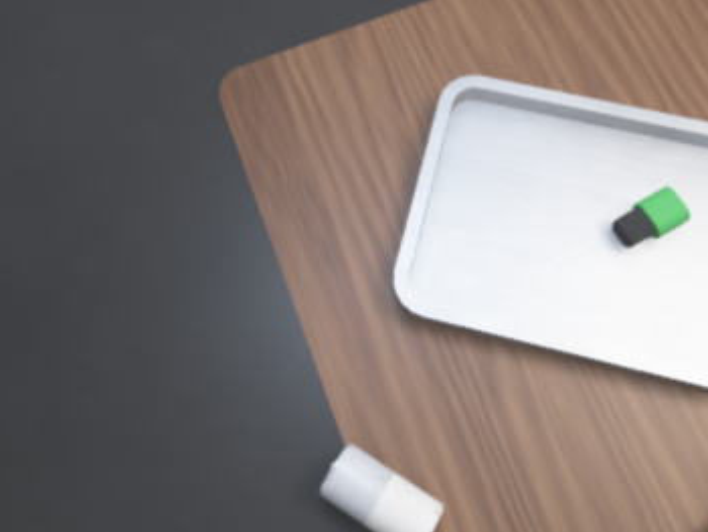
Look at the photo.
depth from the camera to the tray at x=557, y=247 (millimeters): 360
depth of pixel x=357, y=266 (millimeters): 367
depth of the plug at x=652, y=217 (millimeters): 347
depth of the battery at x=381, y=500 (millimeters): 308
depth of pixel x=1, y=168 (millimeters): 396
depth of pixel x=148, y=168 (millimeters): 391
